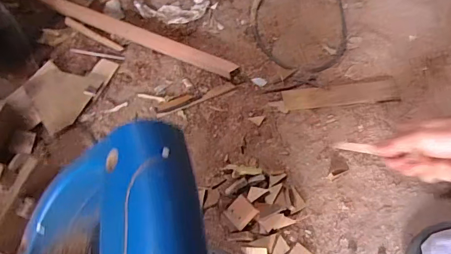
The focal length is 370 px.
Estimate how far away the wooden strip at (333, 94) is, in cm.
60.6
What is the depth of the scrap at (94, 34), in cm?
66.7
